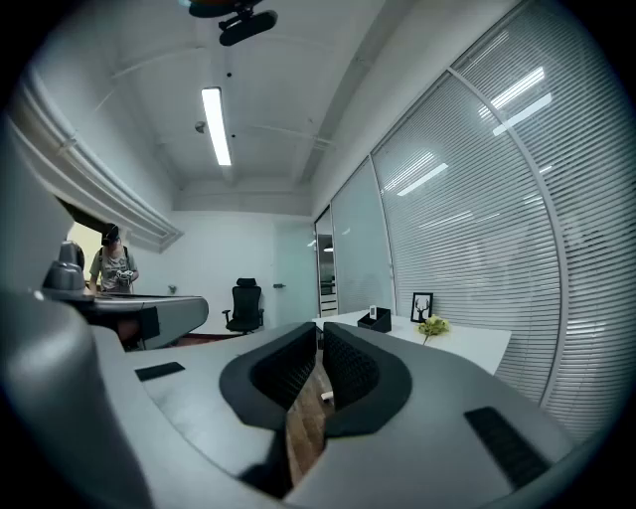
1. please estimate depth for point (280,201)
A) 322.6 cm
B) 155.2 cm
A
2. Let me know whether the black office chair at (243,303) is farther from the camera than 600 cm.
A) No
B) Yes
A
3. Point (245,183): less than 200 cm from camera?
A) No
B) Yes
A
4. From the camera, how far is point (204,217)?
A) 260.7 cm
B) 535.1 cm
A
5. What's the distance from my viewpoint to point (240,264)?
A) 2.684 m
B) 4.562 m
A
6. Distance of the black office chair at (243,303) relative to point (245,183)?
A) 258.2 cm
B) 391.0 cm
A
